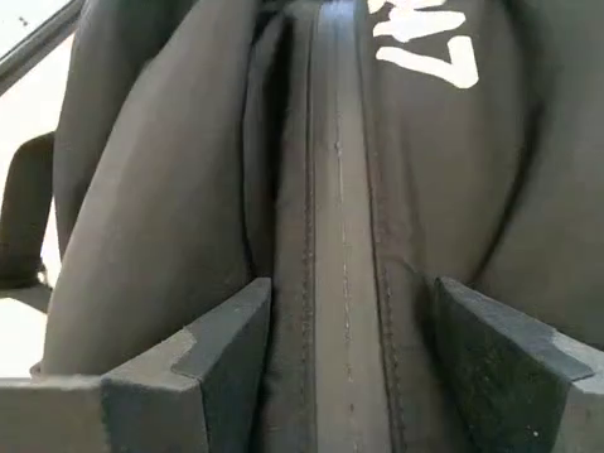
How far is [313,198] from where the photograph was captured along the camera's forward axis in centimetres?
10.9

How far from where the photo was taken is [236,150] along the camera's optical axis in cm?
10.9

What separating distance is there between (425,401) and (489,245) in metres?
0.05

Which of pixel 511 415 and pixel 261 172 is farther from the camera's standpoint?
pixel 261 172

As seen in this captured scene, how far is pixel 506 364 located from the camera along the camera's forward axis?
64mm

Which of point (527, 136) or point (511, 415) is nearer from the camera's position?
point (511, 415)

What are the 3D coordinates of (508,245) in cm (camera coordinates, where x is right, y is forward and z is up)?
(5.7, 11.2, -0.5)

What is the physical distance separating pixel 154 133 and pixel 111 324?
47 millimetres

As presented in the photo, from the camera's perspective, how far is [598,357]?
62 millimetres

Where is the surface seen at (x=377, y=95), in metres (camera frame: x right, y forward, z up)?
(0.022, 0.121, 0.039)

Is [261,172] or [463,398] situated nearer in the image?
[463,398]

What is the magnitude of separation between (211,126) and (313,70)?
43mm

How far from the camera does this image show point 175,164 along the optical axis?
0.330 feet

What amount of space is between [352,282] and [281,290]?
1.8cm

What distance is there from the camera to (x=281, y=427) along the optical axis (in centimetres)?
8.5

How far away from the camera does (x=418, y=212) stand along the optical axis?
0.11m

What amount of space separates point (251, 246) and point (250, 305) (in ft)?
0.09

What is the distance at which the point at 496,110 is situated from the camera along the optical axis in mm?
123

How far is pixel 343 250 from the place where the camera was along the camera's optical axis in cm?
10.1

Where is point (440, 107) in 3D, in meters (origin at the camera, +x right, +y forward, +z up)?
(0.041, 0.121, 0.035)

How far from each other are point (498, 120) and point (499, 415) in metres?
0.09
